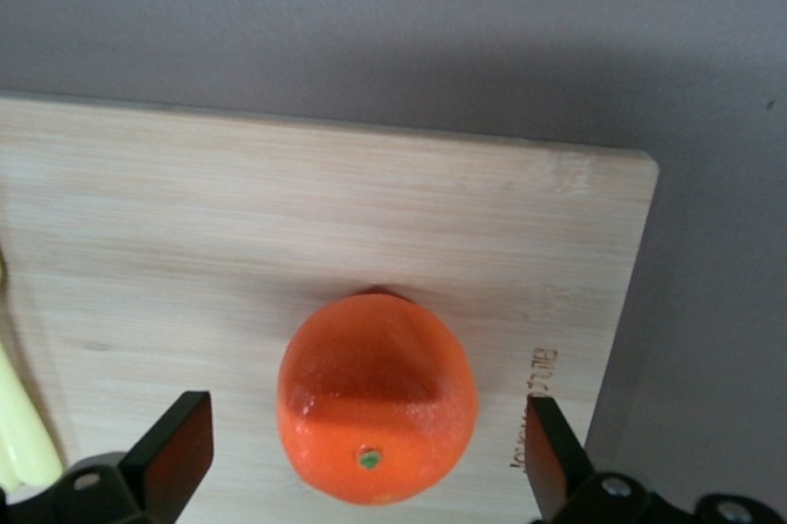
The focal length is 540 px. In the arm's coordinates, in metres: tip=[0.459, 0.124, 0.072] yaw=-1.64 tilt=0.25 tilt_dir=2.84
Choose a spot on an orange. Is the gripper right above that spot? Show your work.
Orange: pixel (376, 385)
Spot straight below the gripper: (373, 404)
Error right in the picture ≈ 0.001 m
Error up in the picture ≈ 0.005 m
Picture right, in the arm's axes = (cos(yaw), sin(yaw)) = (cos(-1.64), sin(-1.64)) = (-0.069, -0.998)
Picture up, in the arm's axes = (-sin(yaw), cos(yaw)) = (0.998, -0.069)
Move = error right × picture right + error up × picture up = 0.001 × (-0.069, -0.998) + 0.005 × (0.998, -0.069) = (0.005, -0.001) m
New position = tip + move = (0.459, 0.124) + (0.005, -0.001) = (0.464, 0.123) m
Distance to move = √(0.005² + (-0.001)²) = 0.005 m
Lined up (within 0.02 m)? 0.005 < 0.02, so yes
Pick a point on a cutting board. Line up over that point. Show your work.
Cutting board: pixel (171, 241)
Spot straight below the gripper: (373, 404)
Error right in the picture ≈ -0.087 m
Error up in the picture ≈ 0.036 m
Picture right, in the arm's axes = (cos(yaw), sin(yaw)) = (cos(-1.64), sin(-1.64)) = (-0.069, -0.998)
Picture up, in the arm's axes = (-sin(yaw), cos(yaw)) = (0.998, -0.069)
Move = error right × picture right + error up × picture up = -0.087 × (-0.069, -0.998) + 0.036 × (0.998, -0.069) = (0.042, 0.084) m
New position = tip + move = (0.459, 0.124) + (0.042, 0.084) = (0.501, 0.208) m
Distance to move = √(0.042² + 0.084²) = 0.094 m
Lined up before the move (within 0.02 m)? 0.094 ≥ 0.02, so no
